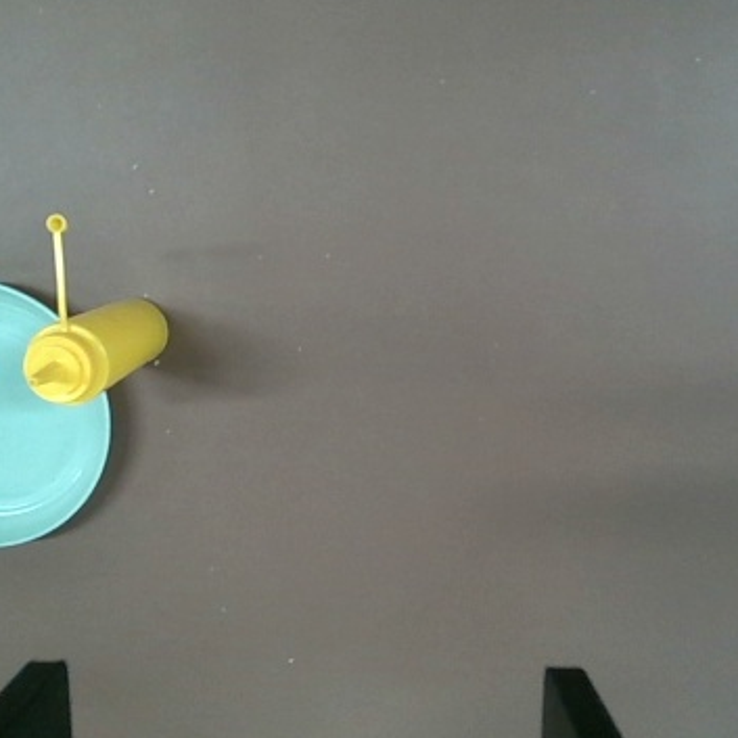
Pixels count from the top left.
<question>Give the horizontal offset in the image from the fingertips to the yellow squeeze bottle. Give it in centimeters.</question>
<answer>14.1 left</answer>
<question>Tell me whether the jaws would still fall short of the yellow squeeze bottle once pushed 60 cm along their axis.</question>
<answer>no</answer>
